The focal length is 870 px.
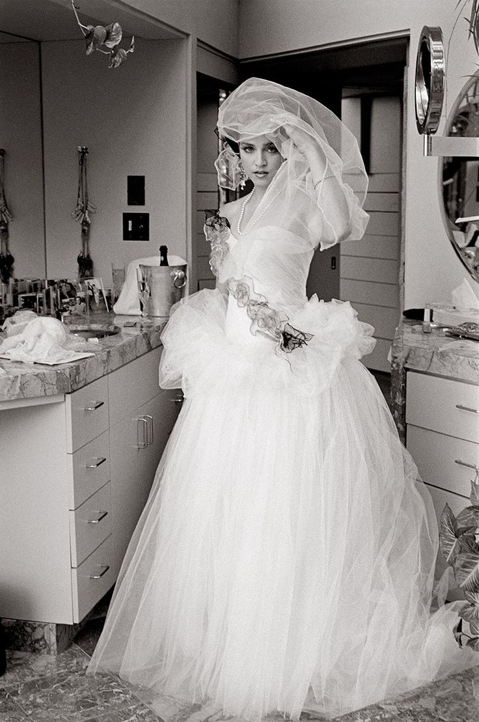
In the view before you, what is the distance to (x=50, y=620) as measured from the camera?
9.02 ft

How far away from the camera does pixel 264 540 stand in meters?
2.47

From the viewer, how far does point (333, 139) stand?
267 centimetres

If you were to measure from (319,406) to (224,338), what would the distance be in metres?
0.39

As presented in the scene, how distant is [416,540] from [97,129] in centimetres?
241

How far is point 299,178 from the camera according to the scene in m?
2.62

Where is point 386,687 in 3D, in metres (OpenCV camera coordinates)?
(0.42, 0.94, 2.49)

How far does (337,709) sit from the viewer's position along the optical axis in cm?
243

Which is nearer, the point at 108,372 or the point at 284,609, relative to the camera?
the point at 284,609

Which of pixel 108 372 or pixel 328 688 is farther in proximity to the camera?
pixel 108 372

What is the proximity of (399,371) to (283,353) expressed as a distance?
728mm

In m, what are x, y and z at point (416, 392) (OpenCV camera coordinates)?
(0.63, 0.11, 3.08)

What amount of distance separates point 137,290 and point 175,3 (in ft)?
3.97

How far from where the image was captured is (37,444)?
2666 mm

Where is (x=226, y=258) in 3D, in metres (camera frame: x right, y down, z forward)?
(-0.04, -0.34, 2.83)

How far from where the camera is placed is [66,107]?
4.00 metres

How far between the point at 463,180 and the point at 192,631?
185 cm

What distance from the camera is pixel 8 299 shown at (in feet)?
11.9

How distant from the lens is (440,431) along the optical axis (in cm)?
301

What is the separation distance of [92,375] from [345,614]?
1.07 meters
